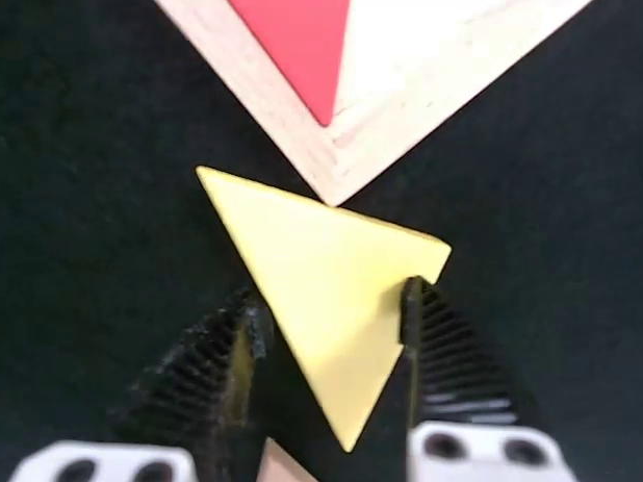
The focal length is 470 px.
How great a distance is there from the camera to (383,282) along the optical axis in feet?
0.404

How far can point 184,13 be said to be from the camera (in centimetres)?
8.7

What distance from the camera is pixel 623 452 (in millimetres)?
178

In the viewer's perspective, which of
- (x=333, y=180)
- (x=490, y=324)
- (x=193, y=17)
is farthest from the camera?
(x=490, y=324)

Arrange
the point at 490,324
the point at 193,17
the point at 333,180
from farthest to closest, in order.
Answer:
the point at 490,324 > the point at 333,180 > the point at 193,17

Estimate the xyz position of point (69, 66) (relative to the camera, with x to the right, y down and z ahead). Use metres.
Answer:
(-0.050, -0.035, 0.093)

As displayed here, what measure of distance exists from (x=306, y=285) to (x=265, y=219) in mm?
20

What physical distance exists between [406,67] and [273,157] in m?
0.036

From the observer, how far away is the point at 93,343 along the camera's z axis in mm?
120

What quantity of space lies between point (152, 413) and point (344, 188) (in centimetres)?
6.1

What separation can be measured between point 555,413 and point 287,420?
0.296ft

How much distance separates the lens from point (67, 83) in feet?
0.309

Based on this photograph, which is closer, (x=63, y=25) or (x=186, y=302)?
(x=63, y=25)

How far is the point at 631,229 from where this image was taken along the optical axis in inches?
5.27

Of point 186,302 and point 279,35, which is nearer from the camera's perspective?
point 279,35

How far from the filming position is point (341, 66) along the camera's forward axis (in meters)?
0.100

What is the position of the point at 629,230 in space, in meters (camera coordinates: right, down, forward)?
(0.086, -0.003, 0.134)

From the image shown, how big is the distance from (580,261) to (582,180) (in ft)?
0.082

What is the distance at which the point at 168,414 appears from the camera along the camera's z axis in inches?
3.35

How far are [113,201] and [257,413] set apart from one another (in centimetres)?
7.3

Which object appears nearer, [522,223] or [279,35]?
[279,35]

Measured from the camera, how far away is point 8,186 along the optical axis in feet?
0.332

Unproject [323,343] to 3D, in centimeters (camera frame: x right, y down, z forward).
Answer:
(0.0, 2.7, 12.6)
